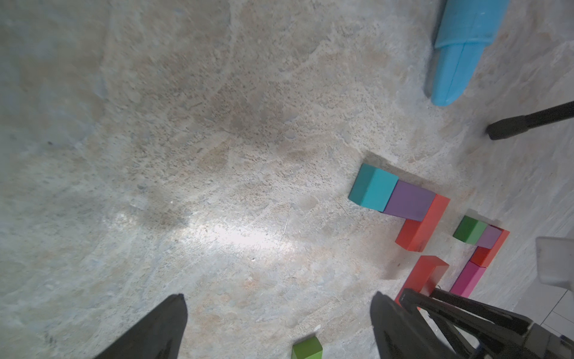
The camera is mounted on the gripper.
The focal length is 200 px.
[request] the 3d offset from hand to the purple block at (411,198) in hand frame
(A) 11 cm left, then 0 cm up, then 9 cm forward (B) 11 cm right, then 0 cm up, then 9 cm forward
[reply] B
[request] Report the depth value at the green square at (471,228).
(A) 86 cm (B) 25 cm (C) 46 cm
[reply] B
[request] How far does the arm still need to advance before the fingertips are even with the red block at (415,233)?
(A) 17 cm (B) 10 cm
[reply] B
[request] How far left/right must the TCP travel to sit in line with the teal block at (375,182)?
(A) 7 cm right (B) 7 cm left
[reply] A
[request] How far does the TCP still need to travel forward to reach the level of the teal block at (375,182)?
(A) 7 cm (B) 14 cm
[reply] A
